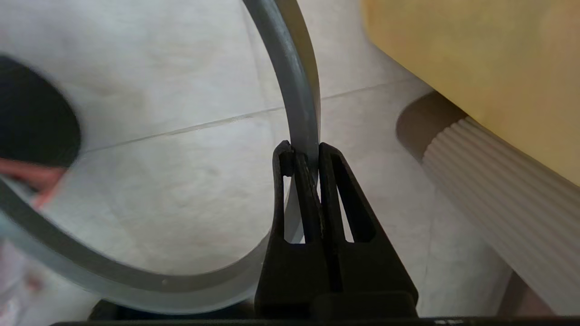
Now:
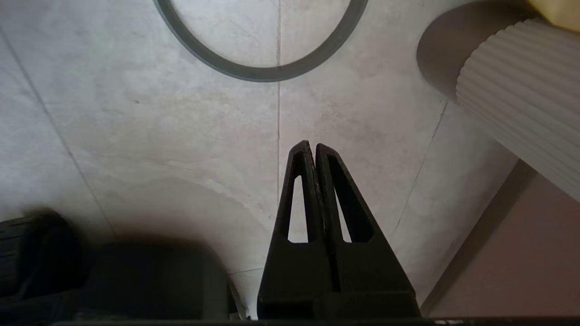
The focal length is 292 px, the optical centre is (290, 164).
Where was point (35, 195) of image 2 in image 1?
hidden
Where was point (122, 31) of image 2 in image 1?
[167, 167]
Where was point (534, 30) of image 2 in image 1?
[470, 127]
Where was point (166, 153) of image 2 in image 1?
[207, 240]
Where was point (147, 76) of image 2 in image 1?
[186, 191]
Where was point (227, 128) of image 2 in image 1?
[250, 216]
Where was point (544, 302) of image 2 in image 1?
out of view
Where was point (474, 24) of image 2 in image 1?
[431, 117]
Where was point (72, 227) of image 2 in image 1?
hidden
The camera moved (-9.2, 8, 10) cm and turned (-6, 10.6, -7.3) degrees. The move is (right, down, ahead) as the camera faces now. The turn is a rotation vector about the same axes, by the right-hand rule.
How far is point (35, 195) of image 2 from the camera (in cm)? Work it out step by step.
Same point in image 1: hidden, so can't triangulate
Depth: about 44.2 cm
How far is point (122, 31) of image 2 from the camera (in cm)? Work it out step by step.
Same point in image 1: (167, 167)
Lens distortion: small
With the camera's turn undone = (167, 167) rotated by (6, -10.6, 7.3) degrees = (99, 114)
Disparity in y = 114 - 31 = 83 px
Pixels from centre = 114 - 164 = -50 px
Depth = (focal length * move down - pixels from centre * move ahead) / disparity = (292 * 8 - (-50) * 10) / 83 = (2336 - (-500)) / 83 = 2836 / 83 = 34.2 cm
